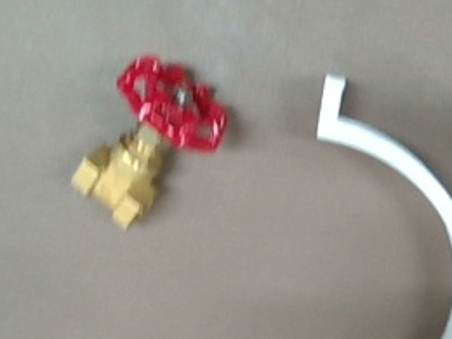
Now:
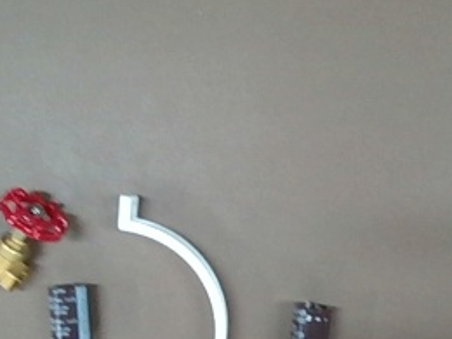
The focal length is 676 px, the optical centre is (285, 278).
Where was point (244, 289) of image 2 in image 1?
out of view
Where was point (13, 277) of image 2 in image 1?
[134, 207]
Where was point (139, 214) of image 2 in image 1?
[345, 110]
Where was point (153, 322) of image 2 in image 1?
[349, 286]
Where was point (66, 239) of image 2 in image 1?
[222, 146]
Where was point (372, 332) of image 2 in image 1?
out of view
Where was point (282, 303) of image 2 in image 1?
out of view
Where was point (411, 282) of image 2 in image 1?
out of view
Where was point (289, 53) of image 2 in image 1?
out of view
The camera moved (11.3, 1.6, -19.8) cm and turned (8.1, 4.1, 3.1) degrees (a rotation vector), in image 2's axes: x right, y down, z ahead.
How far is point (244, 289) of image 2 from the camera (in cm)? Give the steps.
Match in image 1: out of view, so can't triangulate
Depth ≈ 52.6 cm
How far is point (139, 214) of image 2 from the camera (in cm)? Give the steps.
Match in image 1: (345, 110)
Lens distortion: small
Corrected for the turn = (345, 110) rotated by (-8.1, -4.1, -3.1) degrees = (289, 207)
Shift in x = 289 − 139 = 150 px
Pixels from centre = 289 − 285 = 4 px
Depth = (focal length × move right − pixels from centre × move ahead) / shift = (676 × 11.3 − 4 × (-19.8)) / 150 = (7638.8 − (-79.2)) / 150 = 7718 / 150 = 51.5 cm
